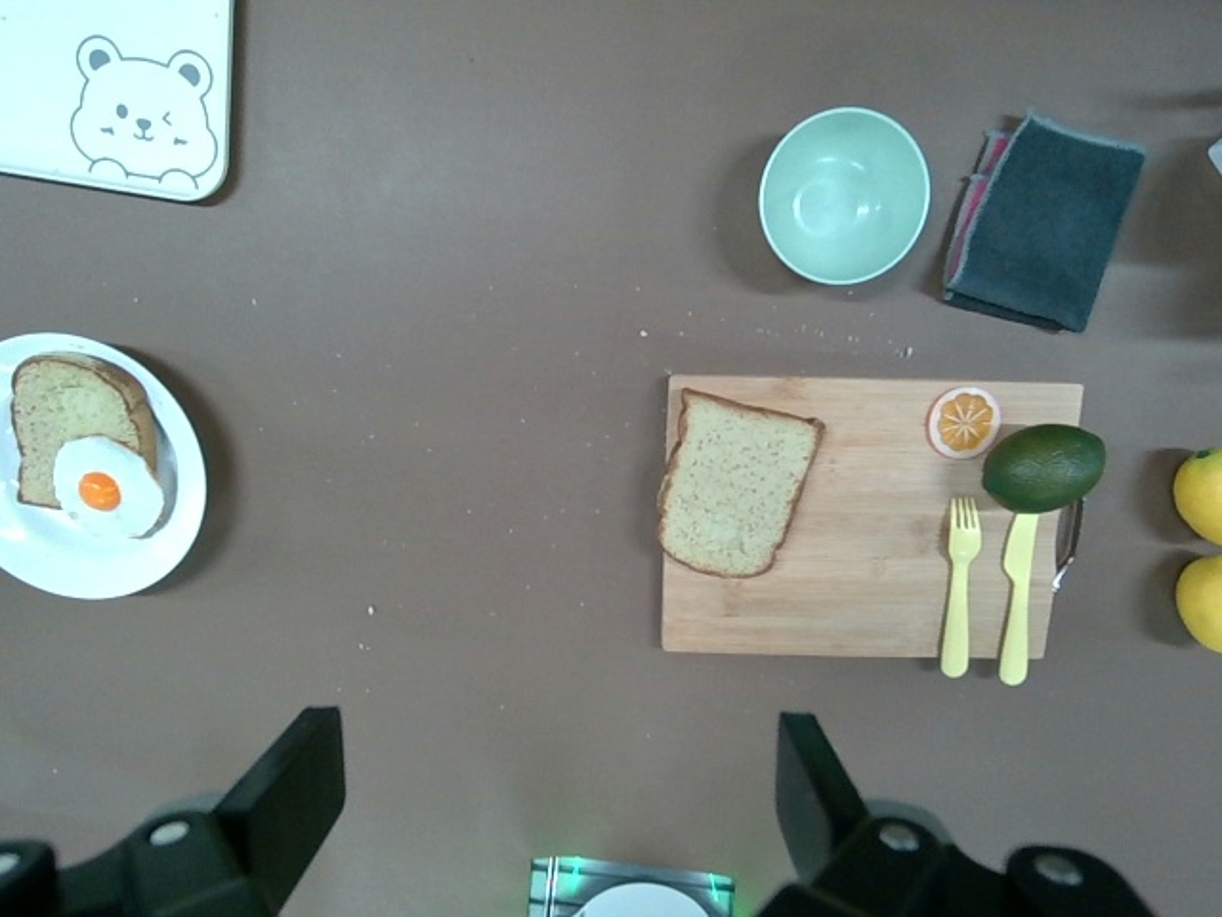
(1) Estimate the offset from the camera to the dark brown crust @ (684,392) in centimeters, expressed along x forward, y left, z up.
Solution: (58.6, -5.4, 5.5)
